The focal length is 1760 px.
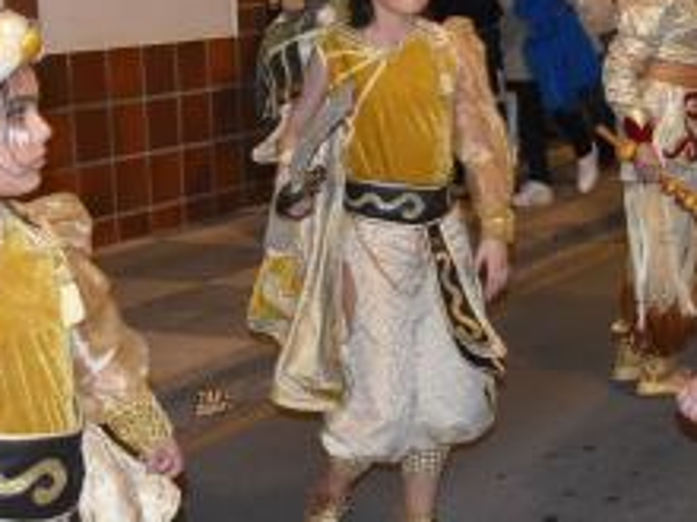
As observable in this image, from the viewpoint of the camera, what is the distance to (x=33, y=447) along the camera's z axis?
3034 mm

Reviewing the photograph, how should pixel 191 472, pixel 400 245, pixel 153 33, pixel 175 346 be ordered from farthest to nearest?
pixel 153 33 > pixel 175 346 > pixel 191 472 > pixel 400 245

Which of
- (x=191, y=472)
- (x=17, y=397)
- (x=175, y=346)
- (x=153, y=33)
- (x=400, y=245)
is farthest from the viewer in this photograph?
(x=153, y=33)

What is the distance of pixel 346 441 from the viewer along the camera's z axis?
16.6 feet

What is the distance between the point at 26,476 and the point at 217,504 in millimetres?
3323

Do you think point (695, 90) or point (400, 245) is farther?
point (695, 90)

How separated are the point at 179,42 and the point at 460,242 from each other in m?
6.25

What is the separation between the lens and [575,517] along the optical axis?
5.96 metres

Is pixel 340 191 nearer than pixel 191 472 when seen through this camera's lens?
Yes

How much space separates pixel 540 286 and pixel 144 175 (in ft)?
8.63

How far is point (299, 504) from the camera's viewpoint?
6.26 meters

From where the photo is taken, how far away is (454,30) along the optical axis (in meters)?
5.06

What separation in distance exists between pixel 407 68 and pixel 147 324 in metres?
3.86

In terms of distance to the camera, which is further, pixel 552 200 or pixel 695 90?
pixel 552 200

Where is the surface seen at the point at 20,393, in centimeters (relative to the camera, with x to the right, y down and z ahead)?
(-54, 22, 301)

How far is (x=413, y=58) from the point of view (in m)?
4.95

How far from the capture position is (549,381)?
7.76 metres

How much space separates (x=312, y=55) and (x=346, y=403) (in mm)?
1014

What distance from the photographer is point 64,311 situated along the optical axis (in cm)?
308

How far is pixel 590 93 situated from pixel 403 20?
24.0 ft

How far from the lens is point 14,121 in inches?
118

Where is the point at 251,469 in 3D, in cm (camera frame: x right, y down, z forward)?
(-36, 78, 673)

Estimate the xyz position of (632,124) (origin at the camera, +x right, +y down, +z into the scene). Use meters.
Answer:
(1.09, -0.52, 6.68)
